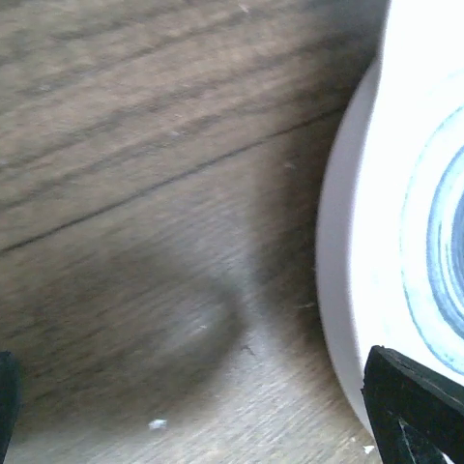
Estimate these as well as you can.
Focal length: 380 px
**What horizontal-and-vertical displacement aligns the gripper with the plate at (x=417, y=242)?**
right by 3.2 inches / up by 0.5 inches

**How far to go forward till I'm level with the plate at (x=417, y=242)?**
approximately 1.9 inches

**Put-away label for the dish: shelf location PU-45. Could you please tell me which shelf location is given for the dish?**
The shelf location given for the dish is PU-45.

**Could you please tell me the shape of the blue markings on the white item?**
The blue markings form curved, concentric rings.

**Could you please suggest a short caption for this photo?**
White and blue dish on a wooden surface

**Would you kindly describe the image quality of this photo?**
Slightly blurry, with soft detail

